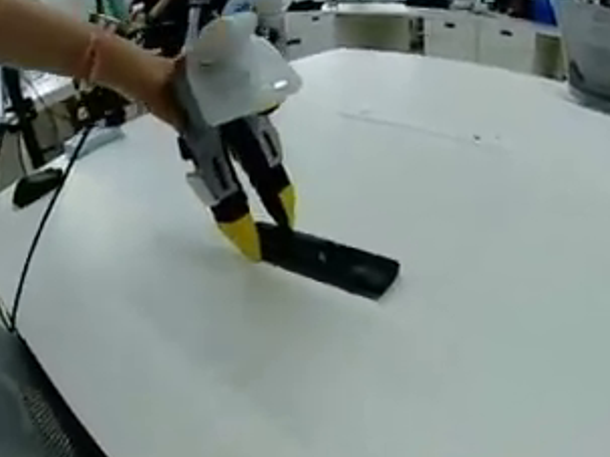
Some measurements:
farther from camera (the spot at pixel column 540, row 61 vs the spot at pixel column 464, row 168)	The spot at pixel column 540, row 61.
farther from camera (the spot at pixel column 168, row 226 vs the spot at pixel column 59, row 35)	The spot at pixel column 168, row 226.
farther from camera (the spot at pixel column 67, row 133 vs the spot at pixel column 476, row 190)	The spot at pixel column 67, row 133.
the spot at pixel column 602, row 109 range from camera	71.7 cm.
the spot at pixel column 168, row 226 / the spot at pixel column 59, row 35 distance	25.1 cm.
